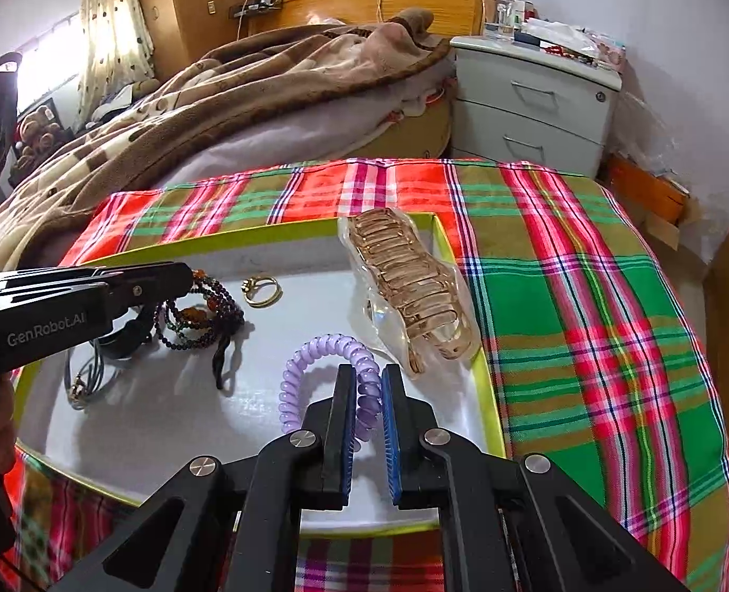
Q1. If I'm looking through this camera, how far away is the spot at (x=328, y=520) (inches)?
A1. 4.2 in.

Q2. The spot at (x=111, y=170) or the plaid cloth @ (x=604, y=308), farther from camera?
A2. The spot at (x=111, y=170).

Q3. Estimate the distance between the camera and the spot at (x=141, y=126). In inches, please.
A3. 23.4 in.

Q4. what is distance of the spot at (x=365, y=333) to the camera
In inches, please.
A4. 6.3 in.

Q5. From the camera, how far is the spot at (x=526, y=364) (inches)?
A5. 5.7 in.

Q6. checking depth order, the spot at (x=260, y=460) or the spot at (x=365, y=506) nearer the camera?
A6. The spot at (x=260, y=460).

